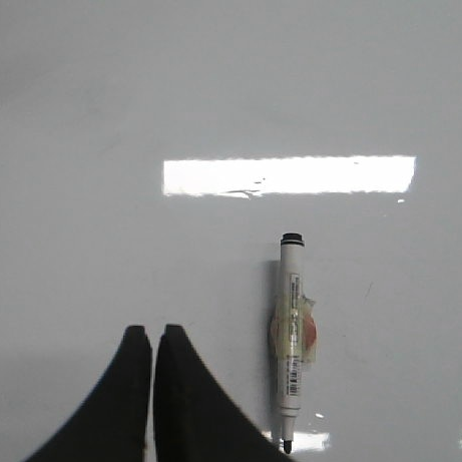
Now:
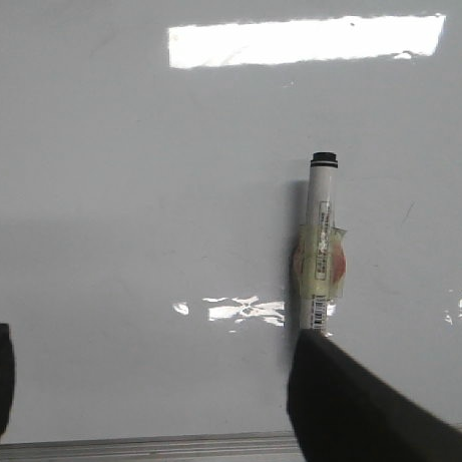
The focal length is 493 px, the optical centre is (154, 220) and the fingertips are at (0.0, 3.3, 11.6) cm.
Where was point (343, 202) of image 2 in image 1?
[311, 279]
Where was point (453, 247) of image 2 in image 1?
[410, 319]
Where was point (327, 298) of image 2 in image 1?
[300, 358]
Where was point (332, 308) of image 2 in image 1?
[307, 374]
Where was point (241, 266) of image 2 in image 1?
[224, 332]
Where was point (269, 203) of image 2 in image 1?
[248, 278]
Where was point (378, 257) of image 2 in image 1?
[345, 328]
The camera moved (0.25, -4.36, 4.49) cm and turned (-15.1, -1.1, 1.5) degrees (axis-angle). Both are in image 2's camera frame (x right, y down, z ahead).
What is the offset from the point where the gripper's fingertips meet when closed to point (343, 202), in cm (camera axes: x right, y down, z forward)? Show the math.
Match in image 1: (311, 279)
Lens distortion: small
Without the rotation = (311, 279) rotated by (15.1, 1.1, -1.5) degrees = (322, 144)
Disparity in y = 144 - 202 = -58 px
Pixels from centre = 144 - 220 = -76 px
Depth = (focal length * move down - pixels from centre * move ahead) / disparity = (493 * (-4.36) - (-76) * 4.49) / (-58) = (-2149.48 - (-341.24)) / (-58) = -1808.24 / (-58) = 31.2 cm
Right of the camera = (x - centre x) * depth / focal length = (343 - 154) * 31.2 / 493 = 12.0 cm
Down from the camera = (y - centre y) * depth / focal length = (202 - 220) * 31.2 / 493 = -1.1 cm
From the fingertips = (right, down, depth) - fingertips = (12.0, -1.1, 31.2) - (0.0, 3.3, 11.6) = (12.0, -4.4, 19.6) cm
Would closing now pinch that exact spot? no
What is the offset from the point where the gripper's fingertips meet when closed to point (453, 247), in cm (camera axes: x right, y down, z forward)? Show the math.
Match in image 1: (410, 319)
Lens distortion: small
Without the rotation = (410, 319) rotated by (15.1, 1.1, -1.5) degrees = (419, 181)
Disparity in y = 181 - 247 = -66 px
Pixels from centre = 181 - 220 = -39 px
Depth = (focal length * move down - pixels from centre * move ahead) / disparity = (493 * (-4.36) - (-39) * 4.49) / (-66) = (-2149.48 - (-175.11)) / (-66) = -1974.37 / (-66) = 29.9 cm
Right of the camera ~ 17.9 cm
Down from the camera ~ 1.6 cm
From the fingertips = (right, down, depth) - fingertips = (17.9, 1.6, 29.9) - (0.0, 3.3, 11.6) = (17.9, -1.7, 18.3) cm
Would closing now pinch that exact spot? no
